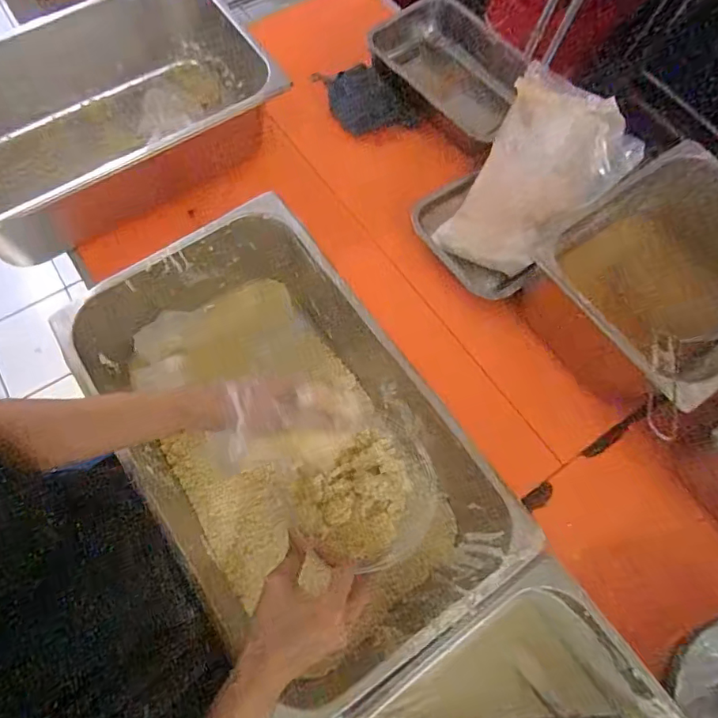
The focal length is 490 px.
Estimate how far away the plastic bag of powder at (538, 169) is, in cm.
67.5
